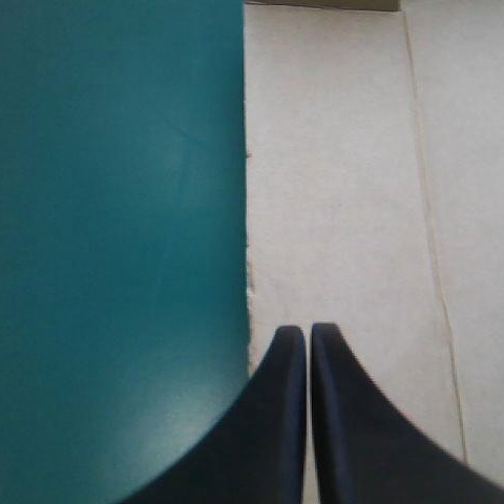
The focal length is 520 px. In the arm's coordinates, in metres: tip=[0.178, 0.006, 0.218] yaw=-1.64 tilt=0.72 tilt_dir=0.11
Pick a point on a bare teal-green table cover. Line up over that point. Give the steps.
Bare teal-green table cover: pixel (97, 209)
Going straight down, the gripper lands at: (354, 386)
Gap right in the image ≈ -0.150 m
Gap up in the image ≈ 0.109 m
Image right, in the arm's axes = (cos(yaw), sin(yaw)) = (cos(-1.64), sin(-1.64)) = (-0.069, -0.998)
Image up, in the arm's axes = (-sin(yaw), cos(yaw)) = (0.998, -0.069)
Move = gap right × image right + gap up × image up = -0.150 × (-0.069, -0.998) + 0.109 × (0.998, -0.069) = (0.119, 0.142) m
New position = tip + move = (0.178, 0.006) + (0.119, 0.142) = (0.297, 0.148) m
Distance to move = √(0.119² + 0.142²) = 0.185 m
Already lined up (within 0.02 m)? 0.185 ≥ 0.02, so no
